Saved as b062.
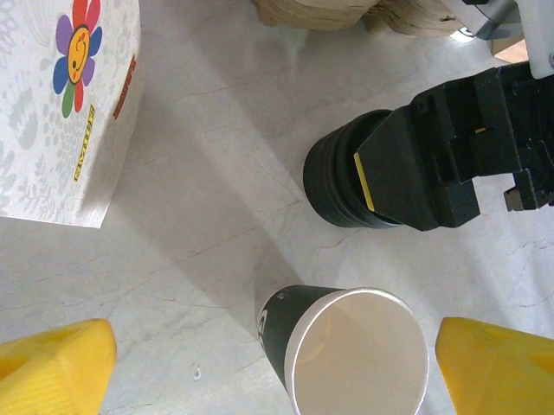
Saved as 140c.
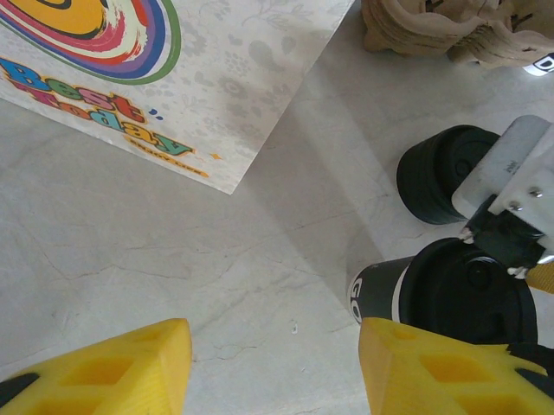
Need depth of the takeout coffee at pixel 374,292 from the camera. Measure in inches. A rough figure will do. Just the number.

10

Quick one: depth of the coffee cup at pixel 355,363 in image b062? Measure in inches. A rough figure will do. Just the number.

10

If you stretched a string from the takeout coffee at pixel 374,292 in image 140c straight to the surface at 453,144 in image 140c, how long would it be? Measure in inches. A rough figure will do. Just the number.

6

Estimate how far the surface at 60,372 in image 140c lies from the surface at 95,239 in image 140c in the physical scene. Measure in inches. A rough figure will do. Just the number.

9

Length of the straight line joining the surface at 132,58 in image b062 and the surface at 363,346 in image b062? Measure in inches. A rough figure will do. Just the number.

9

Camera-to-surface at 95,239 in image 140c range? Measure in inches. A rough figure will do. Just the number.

11

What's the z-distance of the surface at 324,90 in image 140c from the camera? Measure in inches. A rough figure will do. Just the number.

14

